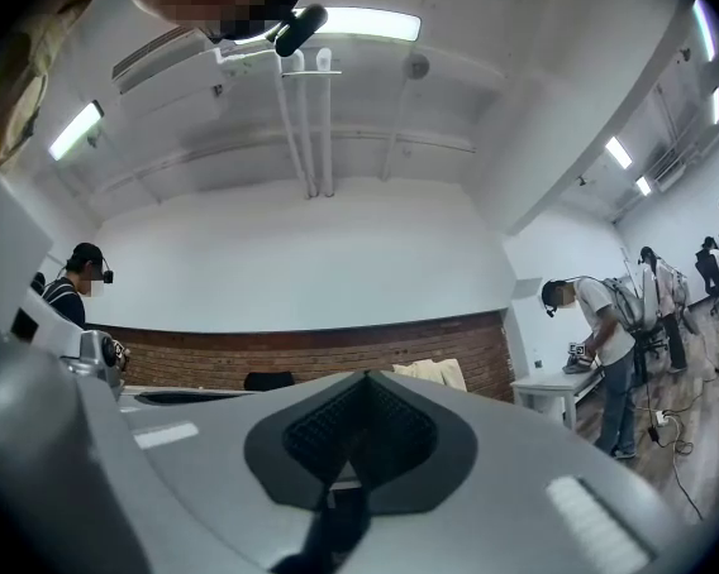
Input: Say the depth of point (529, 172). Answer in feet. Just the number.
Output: 3.8
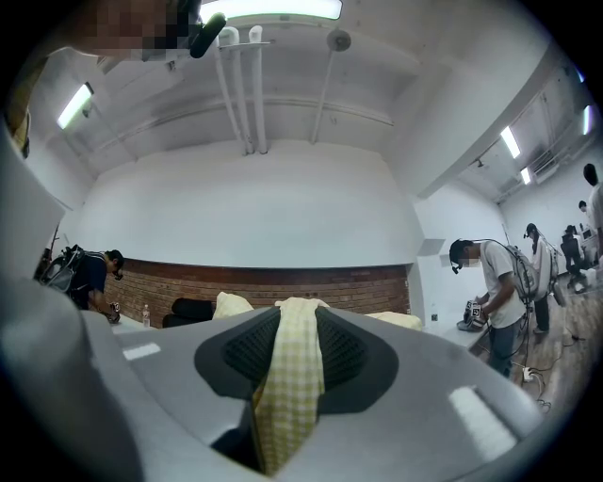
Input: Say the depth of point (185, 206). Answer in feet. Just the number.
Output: 4.0
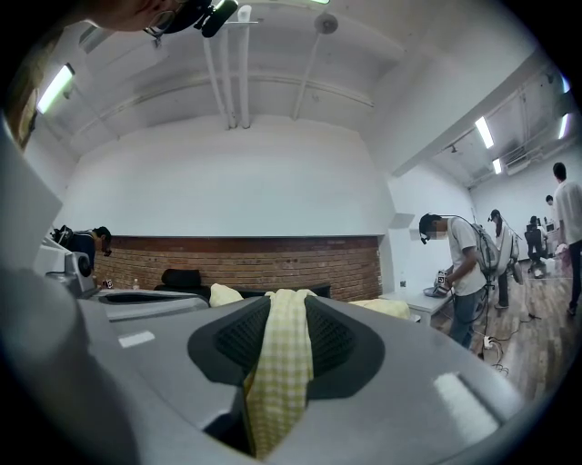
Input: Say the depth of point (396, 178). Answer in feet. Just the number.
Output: 4.7
